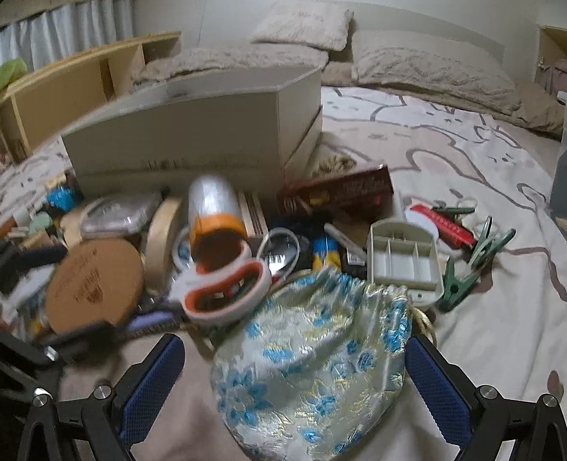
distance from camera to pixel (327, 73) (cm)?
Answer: 79.2 centimeters
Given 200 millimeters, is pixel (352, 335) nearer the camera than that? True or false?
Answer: True
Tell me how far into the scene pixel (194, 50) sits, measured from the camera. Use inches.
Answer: 33.5 inches
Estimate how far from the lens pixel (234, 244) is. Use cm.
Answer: 17.4 centimeters
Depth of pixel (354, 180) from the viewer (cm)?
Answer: 18.3 centimeters
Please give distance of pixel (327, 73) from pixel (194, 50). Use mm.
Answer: 559 millimeters
